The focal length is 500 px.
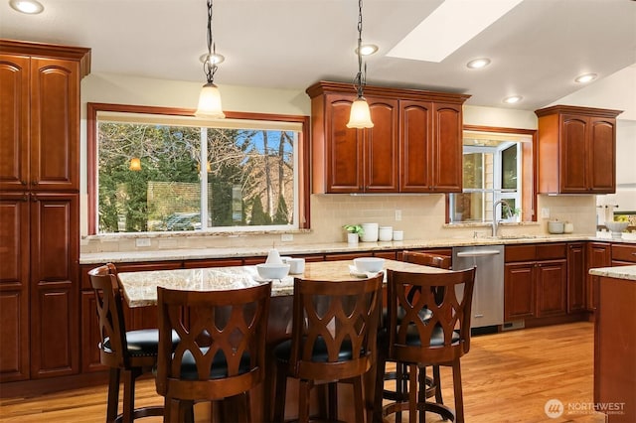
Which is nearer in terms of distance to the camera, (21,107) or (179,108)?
(21,107)

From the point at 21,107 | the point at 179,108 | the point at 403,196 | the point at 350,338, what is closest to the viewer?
the point at 350,338

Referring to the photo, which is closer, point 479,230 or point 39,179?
point 39,179

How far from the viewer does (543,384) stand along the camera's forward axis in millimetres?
3607

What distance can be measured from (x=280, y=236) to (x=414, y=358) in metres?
2.58

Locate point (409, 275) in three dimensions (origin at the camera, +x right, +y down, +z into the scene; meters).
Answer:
(0.44, 0.30, 2.35)

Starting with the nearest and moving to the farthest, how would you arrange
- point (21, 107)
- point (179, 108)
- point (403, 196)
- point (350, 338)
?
point (350, 338) → point (21, 107) → point (179, 108) → point (403, 196)

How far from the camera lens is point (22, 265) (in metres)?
3.48

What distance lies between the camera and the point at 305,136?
195 inches

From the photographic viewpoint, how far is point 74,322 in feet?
11.8

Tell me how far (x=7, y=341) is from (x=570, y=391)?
3929 millimetres

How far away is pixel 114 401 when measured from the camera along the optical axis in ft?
7.95

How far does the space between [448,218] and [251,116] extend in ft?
8.23

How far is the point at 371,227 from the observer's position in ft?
16.5

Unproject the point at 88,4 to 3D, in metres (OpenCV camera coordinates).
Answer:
(-1.56, -1.41, 3.37)

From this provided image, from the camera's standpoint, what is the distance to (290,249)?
4352mm

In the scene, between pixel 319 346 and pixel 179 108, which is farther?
pixel 179 108

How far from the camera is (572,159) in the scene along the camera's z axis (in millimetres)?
5832

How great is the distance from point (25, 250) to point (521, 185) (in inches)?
210

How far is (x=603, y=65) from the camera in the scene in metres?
5.08

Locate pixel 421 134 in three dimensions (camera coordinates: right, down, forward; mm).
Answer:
(1058, -785, 5059)

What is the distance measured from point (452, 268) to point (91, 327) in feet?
10.6

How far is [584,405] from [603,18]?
3.15 meters
